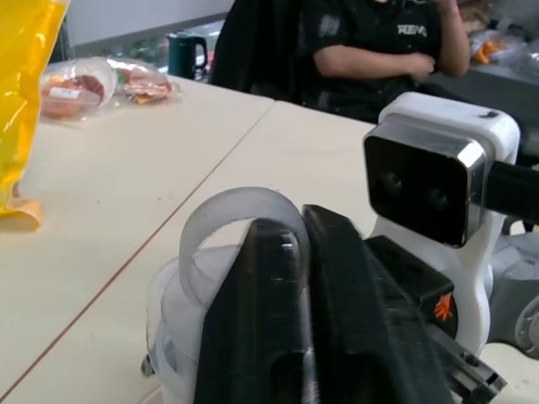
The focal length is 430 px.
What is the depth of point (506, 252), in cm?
22.5
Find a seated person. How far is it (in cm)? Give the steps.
Location: (374, 26)
Edges: (298, 24), (463, 24)
Apparent span = 463 - 298 = 165 px
Physical span ≈ 43.4 cm
Depth = focal length * physical span / apparent span = 430 * 43.4 / 165 = 113.1 cm
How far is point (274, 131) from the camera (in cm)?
65.8
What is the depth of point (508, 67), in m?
1.392
